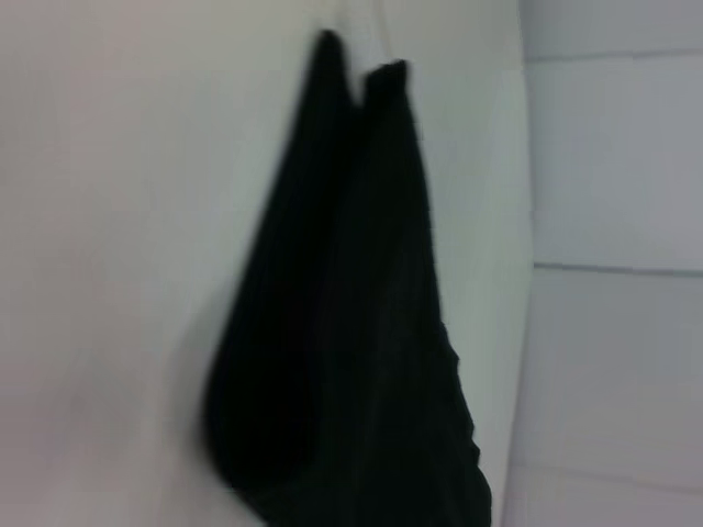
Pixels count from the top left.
1. From the camera's viewpoint, is pixel column 97, row 71 closer in than pixel column 423, row 30?
[A] Yes [B] No
[A]
2. Find the difference in distance from the camera, pixel column 378, row 440 versus pixel column 285, row 259.
[A] 20.1 inches [B] 4.7 inches [C] 2.2 inches [D] 9.7 inches
[B]
3. Camera-wise, pixel column 567, row 348 or pixel column 493, row 227, which is closer?
[A] pixel column 567, row 348 [B] pixel column 493, row 227
[B]
4. Would you say pixel column 31, row 139 lies more than 2 inches from where the camera is?
[A] Yes [B] No
[A]
5. Could you tell me how far apart pixel column 97, row 71 and pixel column 378, row 440 really are?
[A] 15.5 inches [B] 10.3 inches
[B]
